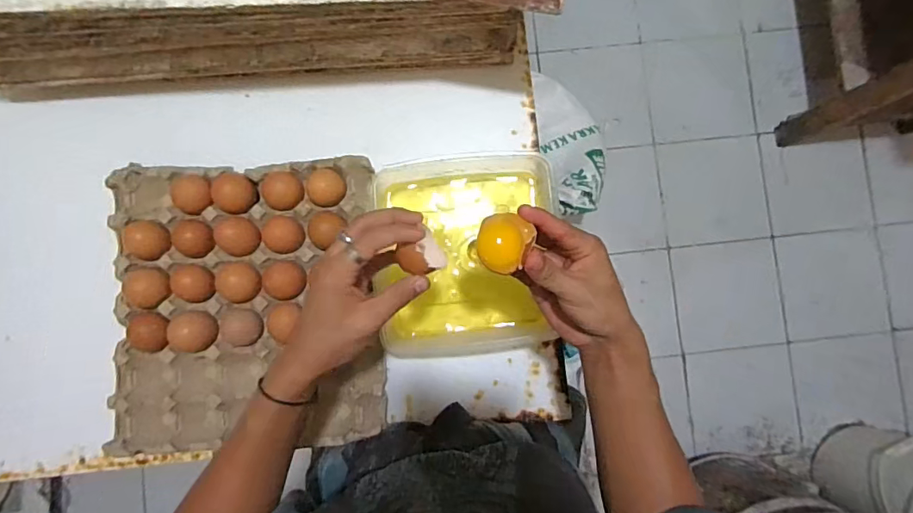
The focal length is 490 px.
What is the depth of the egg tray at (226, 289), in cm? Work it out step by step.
Endpoints: (201, 168), (201, 459)
Real size ≈ 32.8 cm
Size in pixels = 459 − 168 = 291 px
Depth = focal length × real size / size in pixels = 490 × 32.8 / 291 = 55.2 cm
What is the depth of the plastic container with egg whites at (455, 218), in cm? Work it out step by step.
Endpoints: (463, 156), (463, 354)
Real size ≈ 22.1 cm
Size in pixels = 354 − 156 = 198 px
Depth = focal length × real size / size in pixels = 490 × 22.1 / 198 = 54.7 cm
